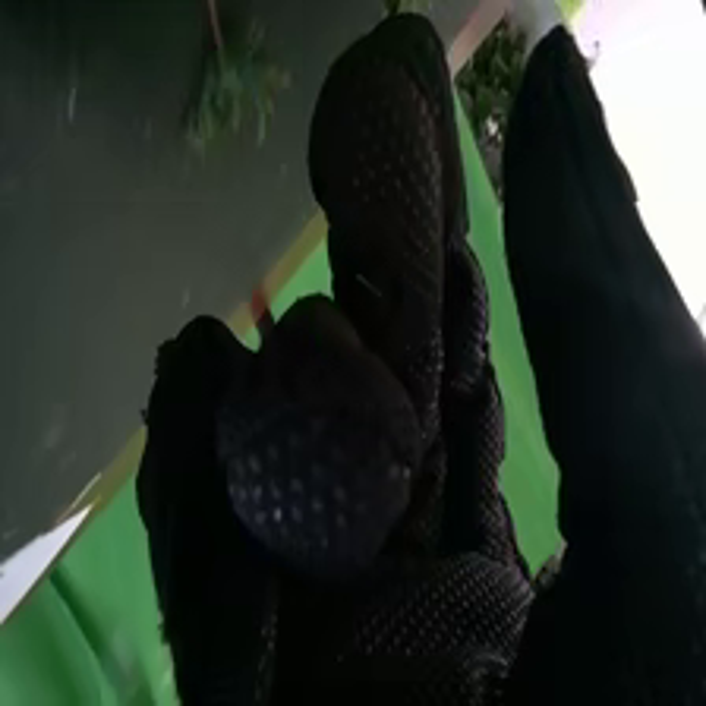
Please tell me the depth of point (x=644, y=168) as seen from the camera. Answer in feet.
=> 7.4
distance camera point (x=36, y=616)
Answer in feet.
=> 3.7
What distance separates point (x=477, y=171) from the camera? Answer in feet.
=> 4.4
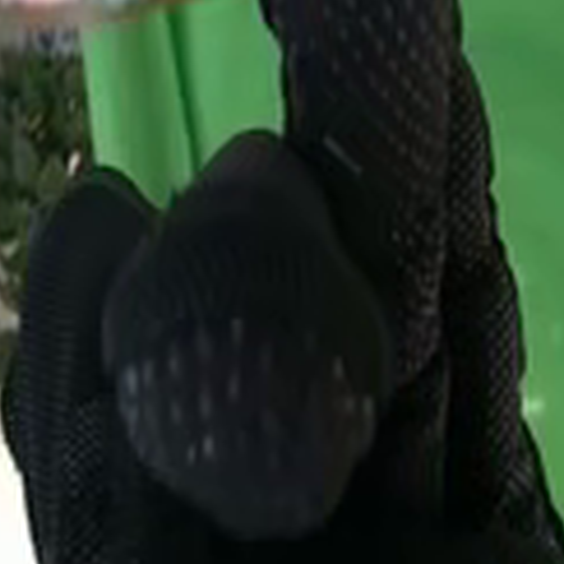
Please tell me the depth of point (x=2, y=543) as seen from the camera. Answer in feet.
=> 8.9
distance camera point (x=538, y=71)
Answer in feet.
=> 3.3
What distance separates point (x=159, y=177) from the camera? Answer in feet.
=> 4.3
